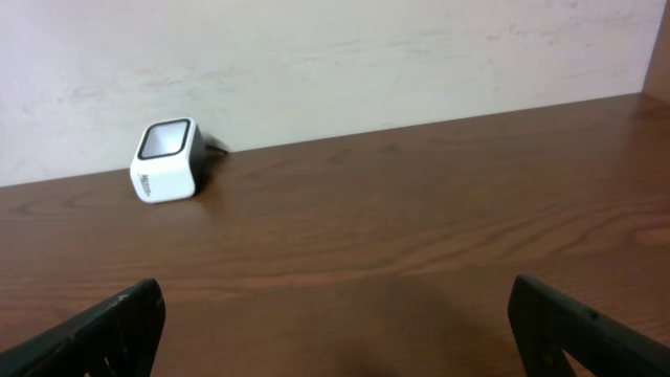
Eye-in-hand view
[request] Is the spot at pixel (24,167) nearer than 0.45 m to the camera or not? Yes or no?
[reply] No.
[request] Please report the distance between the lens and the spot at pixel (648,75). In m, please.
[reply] Roughly 0.560 m.
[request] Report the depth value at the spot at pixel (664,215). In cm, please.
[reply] Approximately 32.3 cm.
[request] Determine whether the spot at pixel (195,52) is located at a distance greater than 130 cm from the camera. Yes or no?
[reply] No.
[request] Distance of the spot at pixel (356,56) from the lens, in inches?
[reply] That's 21.2 in.
